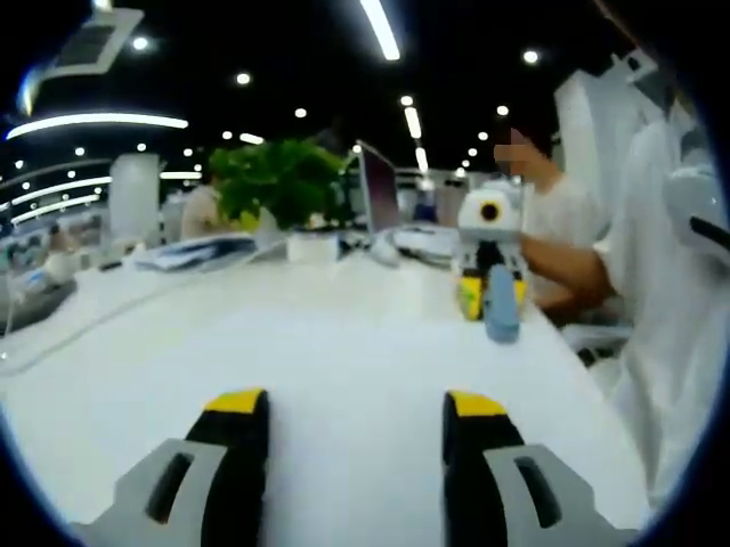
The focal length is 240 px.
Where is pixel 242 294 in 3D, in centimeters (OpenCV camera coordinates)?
(-15.6, 1.7, 28.0)

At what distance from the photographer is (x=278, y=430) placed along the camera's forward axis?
0.099 meters

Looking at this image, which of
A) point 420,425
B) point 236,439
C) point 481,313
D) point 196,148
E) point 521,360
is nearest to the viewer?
point 236,439

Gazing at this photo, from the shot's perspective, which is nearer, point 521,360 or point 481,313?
point 521,360

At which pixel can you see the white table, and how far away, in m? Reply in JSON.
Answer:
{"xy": [342, 342], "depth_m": 0.187}

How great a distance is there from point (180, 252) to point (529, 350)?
2.106 ft

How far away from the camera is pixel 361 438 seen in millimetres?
99

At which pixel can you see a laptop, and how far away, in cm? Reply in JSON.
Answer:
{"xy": [374, 188], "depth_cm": 58.1}

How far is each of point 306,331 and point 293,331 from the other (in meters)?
0.011

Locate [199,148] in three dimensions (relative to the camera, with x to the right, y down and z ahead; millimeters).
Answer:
(-3807, -3033, 3980)

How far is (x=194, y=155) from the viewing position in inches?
156.56

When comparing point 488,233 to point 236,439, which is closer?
point 236,439

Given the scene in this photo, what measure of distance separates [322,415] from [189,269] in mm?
449

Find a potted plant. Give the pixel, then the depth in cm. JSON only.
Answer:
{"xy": [280, 188], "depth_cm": 40.2}

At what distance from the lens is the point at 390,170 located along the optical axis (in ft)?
2.525

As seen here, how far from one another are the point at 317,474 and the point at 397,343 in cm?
12.3

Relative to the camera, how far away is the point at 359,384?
5.47 inches

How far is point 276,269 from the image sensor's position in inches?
15.77

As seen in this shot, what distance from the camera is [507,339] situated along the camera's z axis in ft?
0.607

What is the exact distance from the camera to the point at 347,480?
0.076 meters
